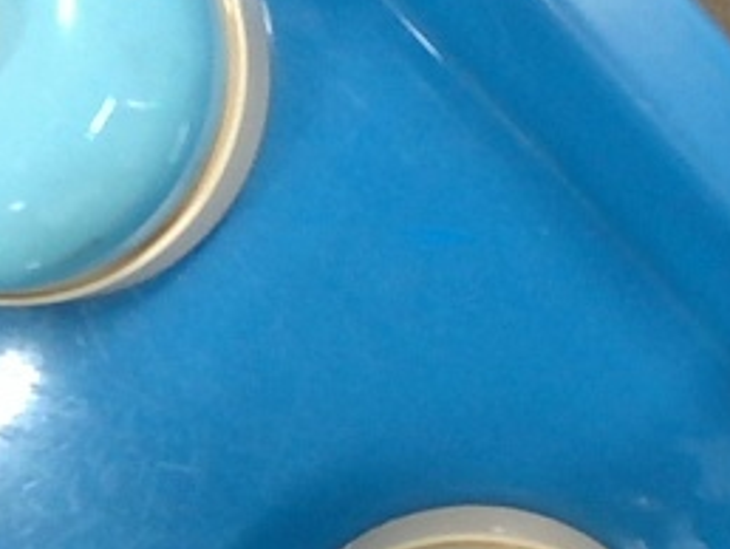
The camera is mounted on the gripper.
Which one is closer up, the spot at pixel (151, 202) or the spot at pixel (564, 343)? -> spot at pixel (151, 202)
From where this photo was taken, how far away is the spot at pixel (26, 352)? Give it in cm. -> 16.3
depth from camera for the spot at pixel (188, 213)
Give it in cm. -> 14.2
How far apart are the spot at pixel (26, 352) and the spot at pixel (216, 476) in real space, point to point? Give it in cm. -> 3.2
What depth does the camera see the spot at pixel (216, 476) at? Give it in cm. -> 16.1
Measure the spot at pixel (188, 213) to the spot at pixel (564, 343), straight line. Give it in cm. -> 5.4
